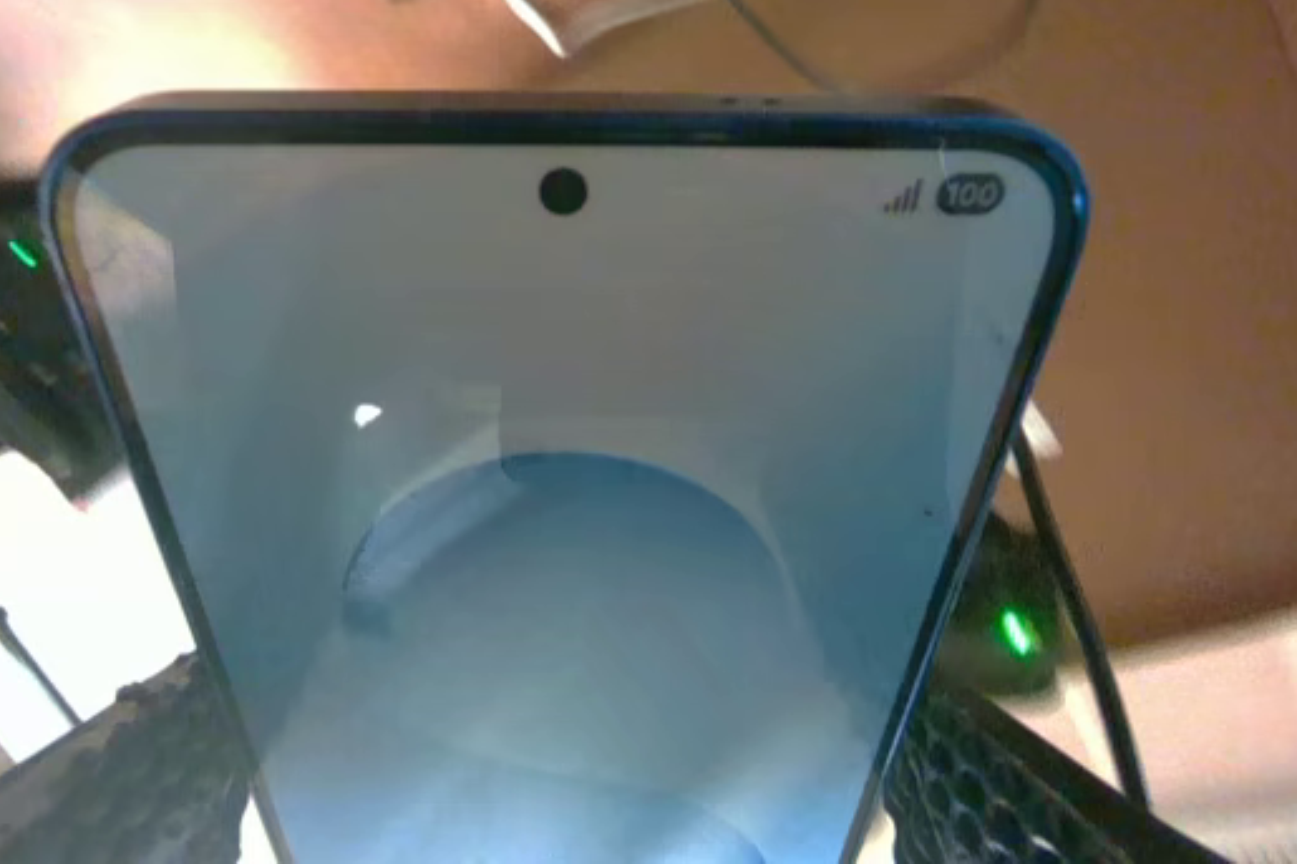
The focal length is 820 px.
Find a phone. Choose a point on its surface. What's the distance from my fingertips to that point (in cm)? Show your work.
Where the fingertips would meet: at (575, 702), depth ≈ 9.5 cm
Phone: at (567, 361), depth ≈ 6.2 cm
Ahead = object depth − fingertip depth = 6.2 − 9.5 = -3.3 cm
Right of the fingertips ≈ 0.0 cm
Down from the fingertips ≈ -3.8 cm
Distance = √(ahead² + right² + down²) = √((-3.3)² + 0.0² + (-3.8)²) = 5.0 cm
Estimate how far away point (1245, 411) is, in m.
0.74
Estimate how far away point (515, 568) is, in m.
0.07
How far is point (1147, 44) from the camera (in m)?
0.69
